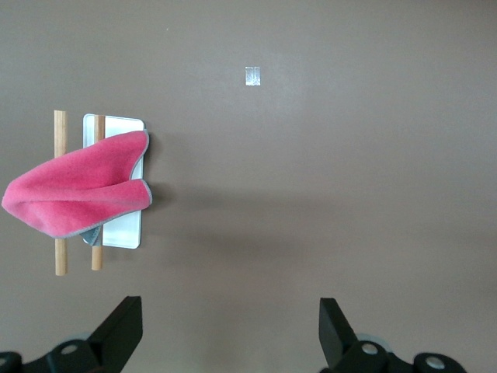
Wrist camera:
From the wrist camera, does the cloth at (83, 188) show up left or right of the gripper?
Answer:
Left
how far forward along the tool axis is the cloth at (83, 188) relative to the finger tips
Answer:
26.4cm
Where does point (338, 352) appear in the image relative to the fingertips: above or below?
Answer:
Below
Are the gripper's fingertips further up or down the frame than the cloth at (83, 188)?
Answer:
Down
